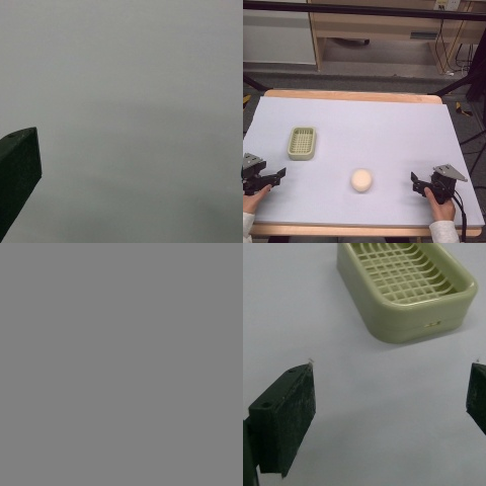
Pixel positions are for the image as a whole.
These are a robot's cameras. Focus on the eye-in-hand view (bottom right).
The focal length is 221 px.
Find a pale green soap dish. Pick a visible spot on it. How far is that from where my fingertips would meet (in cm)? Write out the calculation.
Where the fingertips would meet: at (387, 379), depth ≈ 11.4 cm
Pale green soap dish: at (405, 287), depth ≈ 18.7 cm
Ahead = object depth − fingertip depth = 18.7 − 11.4 = 7.3 cm
Right of the fingertips ≈ 2.2 cm
Down from the fingertips ≈ -7.3 cm
Total distance = √(ahead² + right² + down²) = √(7.3² + 2.2² + (-7.3)²) = 10.6 cm
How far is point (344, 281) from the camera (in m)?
0.204
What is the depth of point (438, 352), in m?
0.168
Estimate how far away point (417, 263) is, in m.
0.209
